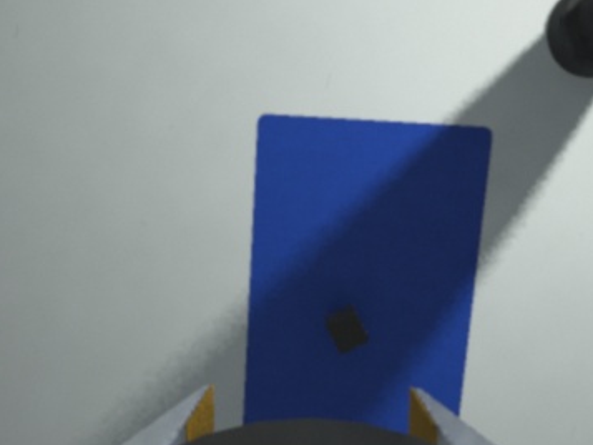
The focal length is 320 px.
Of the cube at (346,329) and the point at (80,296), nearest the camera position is the cube at (346,329).
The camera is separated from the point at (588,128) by 12.5 inches.
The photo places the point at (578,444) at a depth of 12.5 inches.
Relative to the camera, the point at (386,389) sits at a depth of 13.1 inches.
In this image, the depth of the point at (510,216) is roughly 12.7 inches.
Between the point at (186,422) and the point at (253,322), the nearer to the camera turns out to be the point at (186,422).
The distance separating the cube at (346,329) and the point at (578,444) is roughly 11.7 inches.
